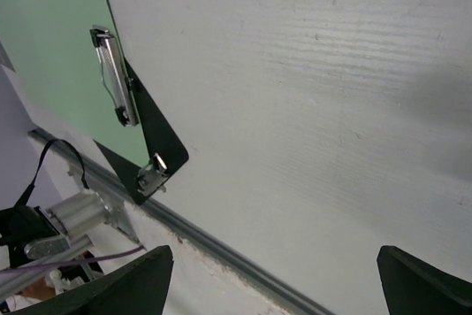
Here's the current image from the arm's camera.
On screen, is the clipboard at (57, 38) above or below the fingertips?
Above
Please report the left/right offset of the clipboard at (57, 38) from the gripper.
9.5 in to the left
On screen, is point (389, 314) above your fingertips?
No
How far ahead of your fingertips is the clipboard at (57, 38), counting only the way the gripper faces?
Approx. 12.1 in
